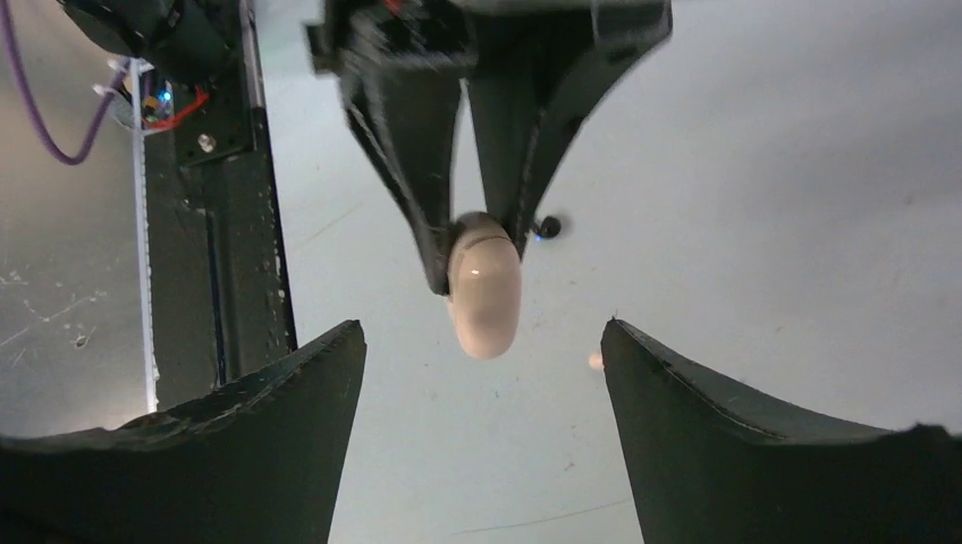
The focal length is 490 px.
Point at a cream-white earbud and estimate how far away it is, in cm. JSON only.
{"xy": [486, 261], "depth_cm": 16.4}
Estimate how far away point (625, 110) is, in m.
0.376
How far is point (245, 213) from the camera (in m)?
0.411
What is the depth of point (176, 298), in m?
0.404
